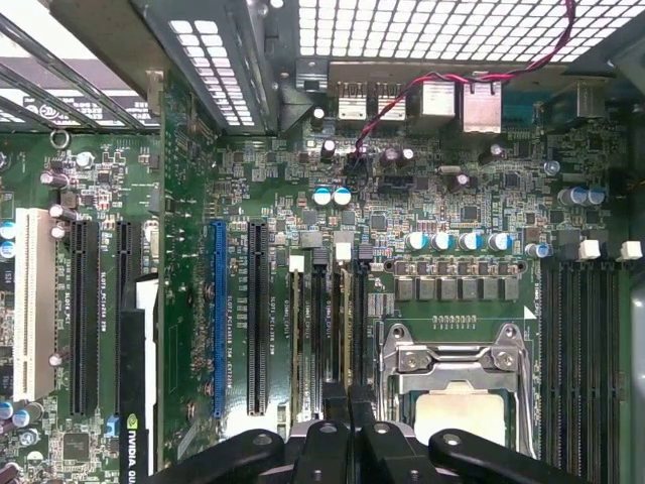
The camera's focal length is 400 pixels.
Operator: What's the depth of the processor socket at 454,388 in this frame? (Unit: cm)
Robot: 19.0 cm
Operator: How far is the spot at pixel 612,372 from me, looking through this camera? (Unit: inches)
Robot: 7.6 in
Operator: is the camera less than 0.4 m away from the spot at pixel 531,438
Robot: yes
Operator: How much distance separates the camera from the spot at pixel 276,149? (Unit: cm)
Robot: 19.5 cm
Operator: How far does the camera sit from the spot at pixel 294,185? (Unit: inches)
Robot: 7.7 in
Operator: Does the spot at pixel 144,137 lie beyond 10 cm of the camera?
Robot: yes
